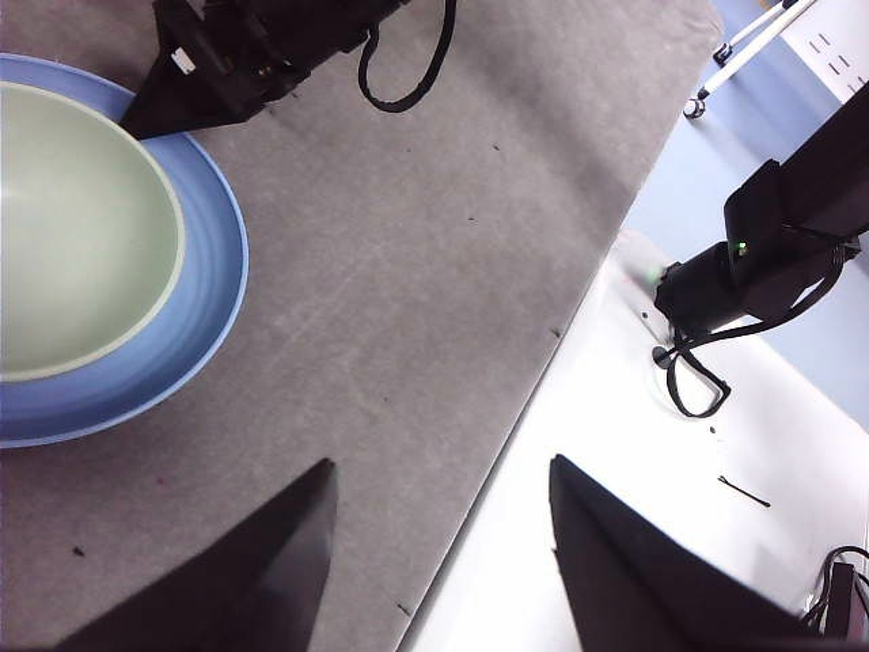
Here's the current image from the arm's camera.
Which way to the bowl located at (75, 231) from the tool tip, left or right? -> left
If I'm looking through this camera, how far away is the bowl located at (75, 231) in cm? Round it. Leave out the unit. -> 33
